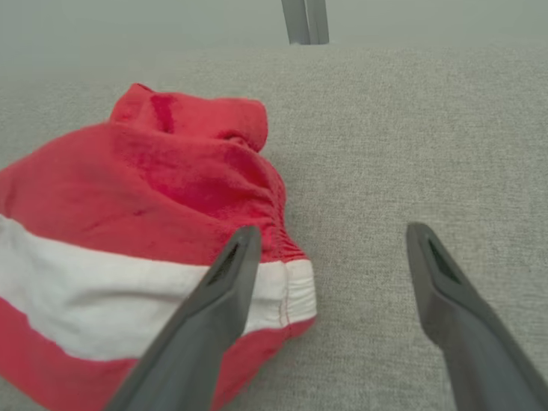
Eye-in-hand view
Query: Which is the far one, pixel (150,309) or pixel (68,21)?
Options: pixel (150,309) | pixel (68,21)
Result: pixel (68,21)
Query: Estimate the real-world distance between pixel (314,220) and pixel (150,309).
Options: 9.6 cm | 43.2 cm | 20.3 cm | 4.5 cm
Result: 9.6 cm
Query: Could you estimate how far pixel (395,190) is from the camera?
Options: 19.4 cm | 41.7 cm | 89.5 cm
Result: 19.4 cm
